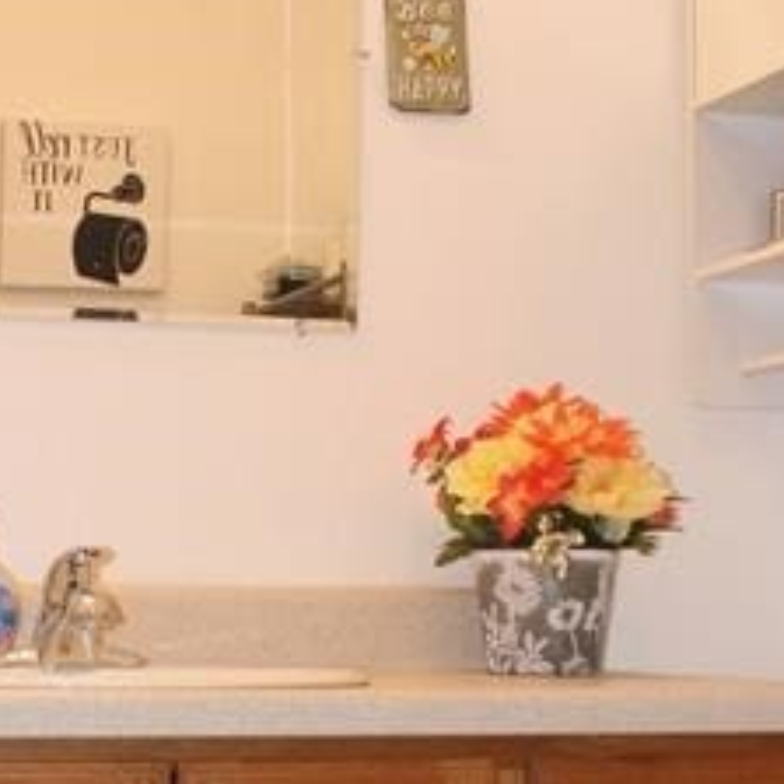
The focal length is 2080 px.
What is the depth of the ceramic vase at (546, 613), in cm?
221.9
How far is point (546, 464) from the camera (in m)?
2.199
